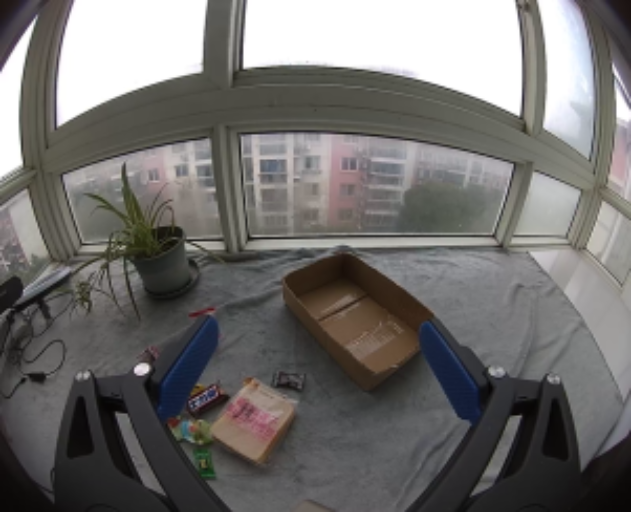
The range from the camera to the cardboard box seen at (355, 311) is 45.5 centimetres.
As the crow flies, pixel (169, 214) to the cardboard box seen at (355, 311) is 53.6 centimetres.
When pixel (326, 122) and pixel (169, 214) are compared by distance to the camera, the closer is pixel (326, 122).
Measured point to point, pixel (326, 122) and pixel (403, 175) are 25.1 centimetres apart.
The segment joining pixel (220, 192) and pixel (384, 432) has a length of 55.0 centimetres.
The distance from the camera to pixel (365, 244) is 64.2 centimetres.
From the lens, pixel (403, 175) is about 58.0 centimetres away.
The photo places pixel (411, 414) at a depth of 27.2 centimetres.
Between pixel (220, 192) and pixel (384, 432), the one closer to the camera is pixel (384, 432).
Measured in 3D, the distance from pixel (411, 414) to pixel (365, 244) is 44.7 centimetres.
